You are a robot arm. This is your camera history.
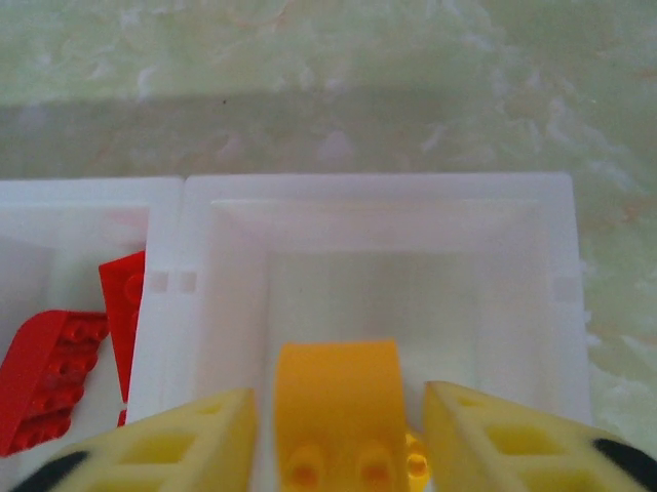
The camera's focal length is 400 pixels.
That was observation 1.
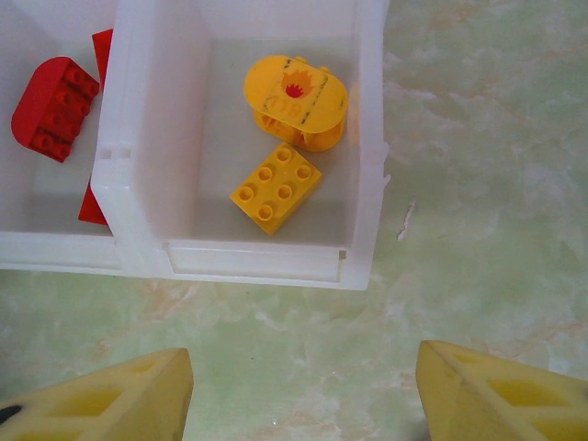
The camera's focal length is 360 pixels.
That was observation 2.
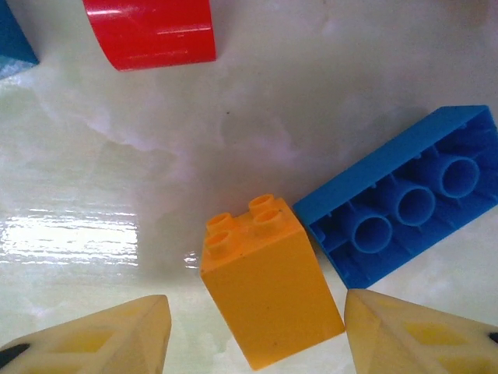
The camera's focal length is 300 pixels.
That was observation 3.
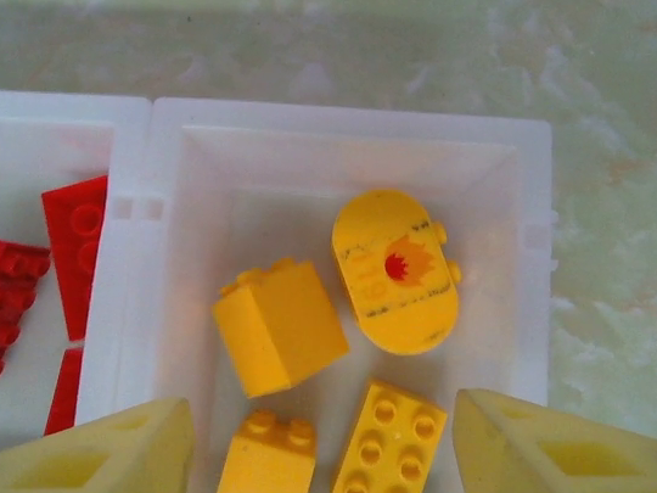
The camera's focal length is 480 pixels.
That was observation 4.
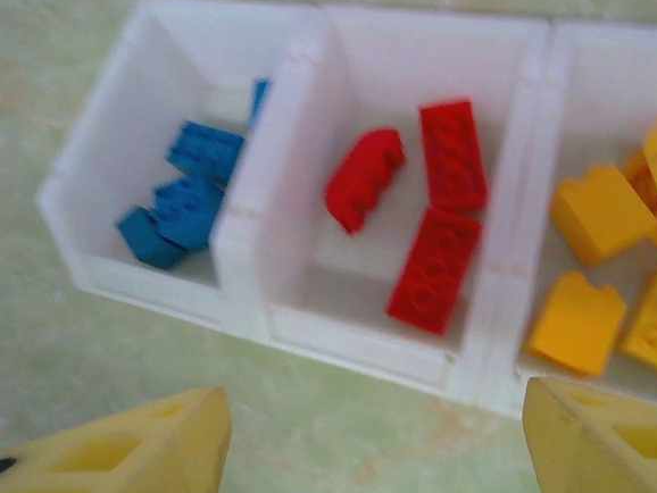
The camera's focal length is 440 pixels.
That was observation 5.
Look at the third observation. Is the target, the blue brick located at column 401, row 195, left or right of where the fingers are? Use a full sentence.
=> For alignment with the blue brick located at column 401, row 195, the direction of travel is right.
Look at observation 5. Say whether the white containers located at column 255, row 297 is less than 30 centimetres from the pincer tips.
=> yes
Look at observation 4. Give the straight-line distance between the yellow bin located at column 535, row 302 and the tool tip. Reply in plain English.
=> Distance from the fingertips to the yellow bin located at column 535, row 302: 7.5 centimetres.
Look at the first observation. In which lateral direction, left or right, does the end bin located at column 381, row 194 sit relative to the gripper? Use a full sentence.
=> To grasp the end bin located at column 381, row 194, the jaws have to slide right.
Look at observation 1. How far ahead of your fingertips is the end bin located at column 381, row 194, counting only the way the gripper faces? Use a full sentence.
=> Along the tool axis, the end bin located at column 381, row 194 sits beyond the tool tip by 5.0 centimetres.
